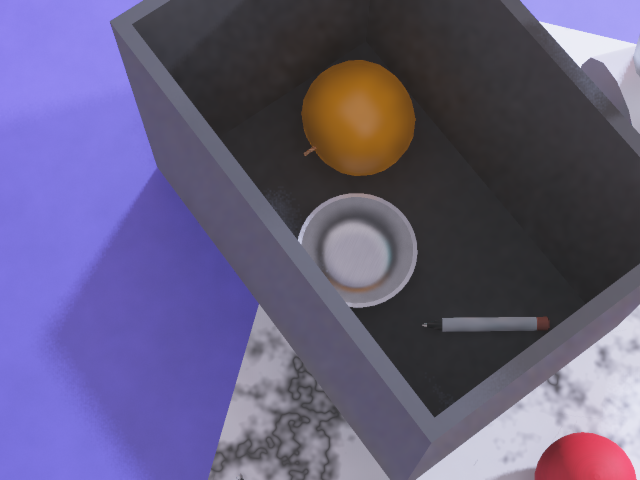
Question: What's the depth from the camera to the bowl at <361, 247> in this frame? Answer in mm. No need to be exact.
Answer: 845

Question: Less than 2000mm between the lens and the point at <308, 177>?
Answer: yep

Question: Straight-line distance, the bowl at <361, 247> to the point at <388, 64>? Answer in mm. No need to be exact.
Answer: 150

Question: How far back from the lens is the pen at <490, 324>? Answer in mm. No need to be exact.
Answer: 822

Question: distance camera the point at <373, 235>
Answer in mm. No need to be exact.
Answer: 849

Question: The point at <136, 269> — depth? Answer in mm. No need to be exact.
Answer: 846

